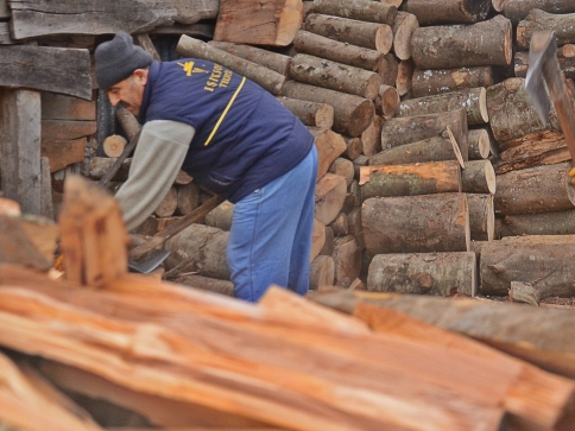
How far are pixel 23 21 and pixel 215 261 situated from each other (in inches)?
77.3

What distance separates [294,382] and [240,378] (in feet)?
0.32

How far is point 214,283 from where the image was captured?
225 inches

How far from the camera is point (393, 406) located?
1.56 metres

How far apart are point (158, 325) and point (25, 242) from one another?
0.43 meters

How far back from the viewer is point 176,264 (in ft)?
19.3

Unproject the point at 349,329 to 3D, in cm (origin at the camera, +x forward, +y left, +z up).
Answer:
(175, -13, -23)

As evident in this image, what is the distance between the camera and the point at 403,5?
730 cm

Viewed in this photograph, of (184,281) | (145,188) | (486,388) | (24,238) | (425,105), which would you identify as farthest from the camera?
(425,105)

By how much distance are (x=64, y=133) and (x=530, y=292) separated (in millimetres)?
3449

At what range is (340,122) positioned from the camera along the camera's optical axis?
259 inches

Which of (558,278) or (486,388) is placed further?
(558,278)

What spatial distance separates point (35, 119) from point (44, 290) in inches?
167

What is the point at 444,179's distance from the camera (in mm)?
6307

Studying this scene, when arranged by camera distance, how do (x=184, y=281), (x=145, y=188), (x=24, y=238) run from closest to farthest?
(x=24, y=238), (x=145, y=188), (x=184, y=281)

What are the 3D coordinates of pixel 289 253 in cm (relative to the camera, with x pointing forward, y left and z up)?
(455, -1, -20)

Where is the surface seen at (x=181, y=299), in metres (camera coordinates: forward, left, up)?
(1.81, 0.22, -0.17)

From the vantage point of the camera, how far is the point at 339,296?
2.09 metres

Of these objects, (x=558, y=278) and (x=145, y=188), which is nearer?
(x=145, y=188)

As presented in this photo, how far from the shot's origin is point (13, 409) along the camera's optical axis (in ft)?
4.93

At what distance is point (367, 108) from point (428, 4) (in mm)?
1182

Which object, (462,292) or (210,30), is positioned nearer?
(462,292)

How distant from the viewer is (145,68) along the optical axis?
13.2 feet
